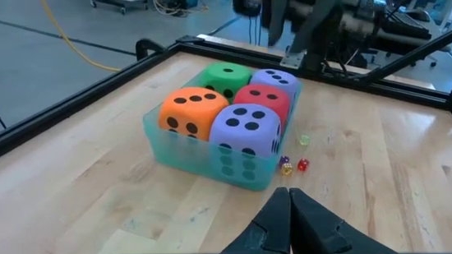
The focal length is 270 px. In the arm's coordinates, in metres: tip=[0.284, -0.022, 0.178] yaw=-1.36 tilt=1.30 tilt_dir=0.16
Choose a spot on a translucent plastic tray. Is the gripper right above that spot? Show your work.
Translucent plastic tray: pixel (193, 156)
Where the gripper would land: below the picture
Error right in the picture ≈ -0.079 m
Error up in the picture ≈ 0.199 m
Picture right, in the arm's axes = (cos(yaw), sin(yaw)) = (cos(-1.36), sin(-1.36)) = (0.209, -0.978)
Picture up, in the arm's axes = (-sin(yaw), cos(yaw)) = (0.978, 0.209)
Move = error right * picture right + error up * picture up = -0.079 * (0.209, -0.978) + 0.199 * (0.978, 0.209) = (0.178, 0.119) m
Target = tip + move = (0.284, -0.022) + (0.178, 0.119) = (0.462, 0.097) m
Distance to move = sqrt(0.178^2 + 0.119^2) = 0.214 m
Lined up (within 0.02 m)? 0.214 >= 0.02, so no
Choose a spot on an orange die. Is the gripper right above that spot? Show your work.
Orange die: pixel (191, 111)
Where the gripper would land: below the picture
Error right in the picture ≈ -0.089 m
Error up in the picture ≈ 0.231 m
Picture right, in the arm's axes = (cos(yaw), sin(yaw)) = (cos(-1.36), sin(-1.36)) = (0.209, -0.978)
Picture up, in the arm's axes = (-sin(yaw), cos(yaw)) = (0.978, 0.209)
Move = error right * picture right + error up * picture up = -0.089 * (0.209, -0.978) + 0.231 * (0.978, 0.209) = (0.207, 0.135) m
Target = tip + move = (0.284, -0.022) + (0.207, 0.135) = (0.491, 0.113) m
Distance to move = sqrt(0.207^2 + 0.135^2) = 0.247 m
Lined up (within 0.02 m)? 0.247 >= 0.02, so no
